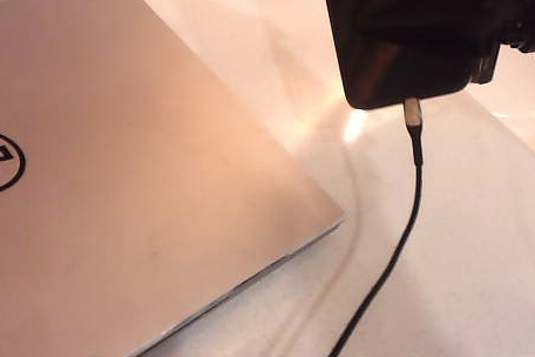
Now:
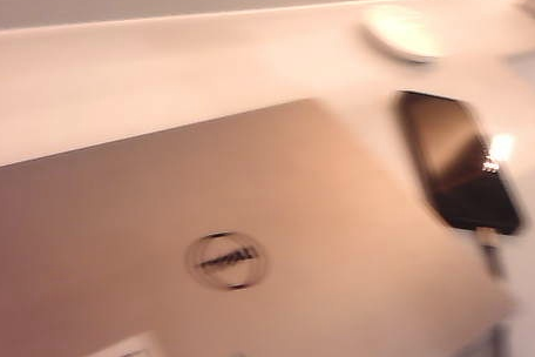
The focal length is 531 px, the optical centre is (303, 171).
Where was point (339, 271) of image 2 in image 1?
[133, 177]
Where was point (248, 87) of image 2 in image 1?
out of view
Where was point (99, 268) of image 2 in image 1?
out of view
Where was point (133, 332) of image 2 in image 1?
out of view
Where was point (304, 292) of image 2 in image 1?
[80, 199]
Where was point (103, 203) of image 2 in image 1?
out of view
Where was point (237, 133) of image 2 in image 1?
[17, 17]
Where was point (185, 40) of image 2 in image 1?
out of view
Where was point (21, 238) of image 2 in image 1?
out of view
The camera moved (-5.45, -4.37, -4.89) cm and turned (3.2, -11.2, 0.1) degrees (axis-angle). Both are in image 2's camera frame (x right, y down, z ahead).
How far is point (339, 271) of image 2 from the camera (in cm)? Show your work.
Same point in image 1: (133, 177)
Lens distortion: small
Without the rotation = (133, 177) rotated by (-3.2, 11.2, -0.1) degrees = (242, 206)
Parallax in x = 242 - 339 = -97 px
Pixels from centre = 242 - 303 = -61 px
Depth = (focal length * move right - pixels from centre * move ahead) / parallax = (531 * (-5.45) - (-61) * (-4.89)) / (-97) = (-2893.95 - 298.29) / (-97) = -3192.24 / (-97) = 32.9 cm
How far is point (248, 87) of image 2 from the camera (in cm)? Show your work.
Same point in image 1: out of view, so can't triangulate
Estimated depth ~ 47.6 cm
